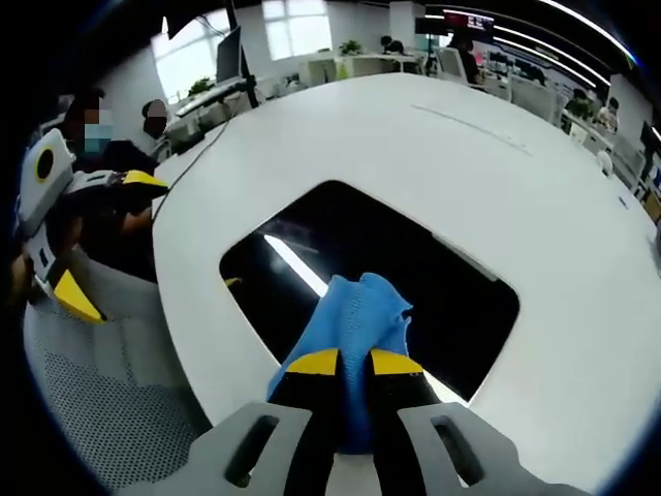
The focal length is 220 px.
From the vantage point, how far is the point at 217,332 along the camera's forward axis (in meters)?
0.15

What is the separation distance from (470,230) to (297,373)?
0.18 metres

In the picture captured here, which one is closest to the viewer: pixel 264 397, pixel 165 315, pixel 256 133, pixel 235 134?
pixel 264 397

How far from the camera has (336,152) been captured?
0.934 feet

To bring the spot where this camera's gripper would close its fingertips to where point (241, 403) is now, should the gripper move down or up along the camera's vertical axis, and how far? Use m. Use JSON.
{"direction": "down", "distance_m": 0.051}

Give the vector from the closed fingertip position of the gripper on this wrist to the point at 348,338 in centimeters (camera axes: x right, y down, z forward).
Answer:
(-0.8, -1.1, -2.0)

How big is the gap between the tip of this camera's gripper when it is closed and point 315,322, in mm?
31

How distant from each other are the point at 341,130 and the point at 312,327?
328 millimetres

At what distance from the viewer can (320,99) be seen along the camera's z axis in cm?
50.5

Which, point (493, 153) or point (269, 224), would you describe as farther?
point (493, 153)

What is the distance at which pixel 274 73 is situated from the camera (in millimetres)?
3189

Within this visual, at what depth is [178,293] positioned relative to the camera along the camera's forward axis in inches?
6.84

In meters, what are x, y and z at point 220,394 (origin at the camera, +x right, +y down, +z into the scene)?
(-0.091, 0.105, 0.118)

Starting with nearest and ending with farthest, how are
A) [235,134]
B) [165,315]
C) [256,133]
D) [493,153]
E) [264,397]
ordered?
[264,397] < [165,315] < [493,153] < [256,133] < [235,134]

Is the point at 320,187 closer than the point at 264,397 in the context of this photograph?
No

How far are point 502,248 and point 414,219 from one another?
3.59 inches

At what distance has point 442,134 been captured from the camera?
0.31 metres

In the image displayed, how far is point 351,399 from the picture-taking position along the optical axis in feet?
0.28

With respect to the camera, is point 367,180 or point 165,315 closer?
point 165,315

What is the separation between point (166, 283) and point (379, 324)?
22.7cm

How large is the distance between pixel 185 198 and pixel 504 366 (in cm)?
43.9

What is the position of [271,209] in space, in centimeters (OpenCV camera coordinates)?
(-7.8, -4.7, 22.6)

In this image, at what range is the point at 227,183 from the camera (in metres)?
0.28

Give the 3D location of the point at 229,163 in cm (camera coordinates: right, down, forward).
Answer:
(-19.5, -15.4, 31.8)

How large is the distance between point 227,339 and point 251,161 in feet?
0.90

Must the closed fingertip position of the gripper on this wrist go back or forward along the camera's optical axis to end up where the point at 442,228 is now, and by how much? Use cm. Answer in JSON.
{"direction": "forward", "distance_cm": 5.7}

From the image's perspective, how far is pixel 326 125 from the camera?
14.13 inches
